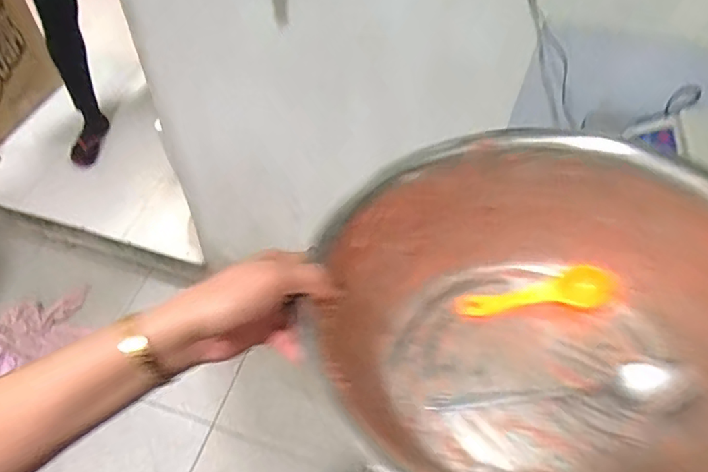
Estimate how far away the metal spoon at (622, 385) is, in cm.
38.9
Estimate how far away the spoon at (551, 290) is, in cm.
44.2
